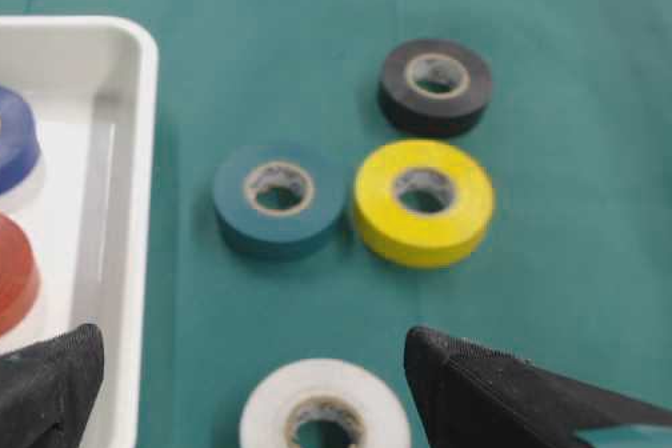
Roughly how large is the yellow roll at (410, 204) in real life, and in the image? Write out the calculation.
True span ≈ 7.4 cm
Edge pixels: (356, 204), (494, 204)
Span in the image = 494 - 356 = 138 px
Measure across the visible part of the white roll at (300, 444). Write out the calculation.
True span ≈ 7.6 cm
Edge pixels: (240, 444), (410, 444)
Span in the image = 410 - 240 = 170 px
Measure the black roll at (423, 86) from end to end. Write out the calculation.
True span ≈ 6.5 cm
Edge pixels: (380, 81), (489, 94)
Span in the image = √((489 - 380)² + (94 - 81)²) = 110 px
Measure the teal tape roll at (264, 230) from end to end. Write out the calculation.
True span ≈ 6.9 cm
Edge pixels: (215, 200), (343, 200)
Span in the image = 343 - 215 = 128 px
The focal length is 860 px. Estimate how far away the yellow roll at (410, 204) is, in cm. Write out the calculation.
Depth = focal length · true span / span in the image = 860 · 7.4 / 138 = 46.1 cm
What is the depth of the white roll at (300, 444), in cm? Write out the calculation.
Depth = focal length · true span / span in the image = 860 · 7.6 / 170 = 38.4 cm
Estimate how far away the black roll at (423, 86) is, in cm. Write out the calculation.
Depth = focal length · true span / span in the image = 860 · 6.5 / 110 = 50.8 cm
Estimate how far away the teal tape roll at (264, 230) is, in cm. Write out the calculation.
Depth = focal length · true span / span in the image = 860 · 6.9 / 128 = 46.4 cm
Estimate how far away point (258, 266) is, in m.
0.462
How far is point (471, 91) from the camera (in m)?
0.508
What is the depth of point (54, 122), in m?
0.516
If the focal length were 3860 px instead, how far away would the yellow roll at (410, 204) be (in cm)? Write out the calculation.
Depth = focal length · true span / span in the image = 3860 · 7.4 / 138 = 207.0 cm
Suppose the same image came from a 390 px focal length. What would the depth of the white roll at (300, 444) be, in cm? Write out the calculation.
Depth = focal length · true span / span in the image = 390 · 7.6 / 170 = 17.4 cm
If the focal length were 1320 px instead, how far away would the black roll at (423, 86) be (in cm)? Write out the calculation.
Depth = focal length · true span / span in the image = 1320 · 6.5 / 110 = 78.0 cm
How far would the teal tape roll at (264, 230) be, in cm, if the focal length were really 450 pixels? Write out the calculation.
Depth = focal length · true span / span in the image = 450 · 6.9 / 128 = 24.3 cm
